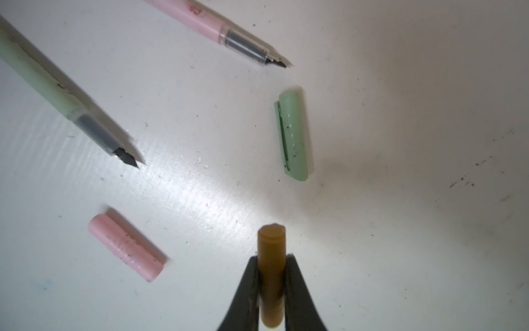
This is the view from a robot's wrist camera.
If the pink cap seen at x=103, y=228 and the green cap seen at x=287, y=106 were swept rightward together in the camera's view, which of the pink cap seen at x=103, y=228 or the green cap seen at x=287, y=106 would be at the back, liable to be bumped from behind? the pink cap
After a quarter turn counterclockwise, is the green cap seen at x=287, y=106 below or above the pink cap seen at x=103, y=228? above
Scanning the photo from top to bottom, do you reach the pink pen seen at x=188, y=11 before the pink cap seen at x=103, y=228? yes
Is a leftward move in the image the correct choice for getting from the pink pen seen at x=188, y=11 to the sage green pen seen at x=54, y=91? yes
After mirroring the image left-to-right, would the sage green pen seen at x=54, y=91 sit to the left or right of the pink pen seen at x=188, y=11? right
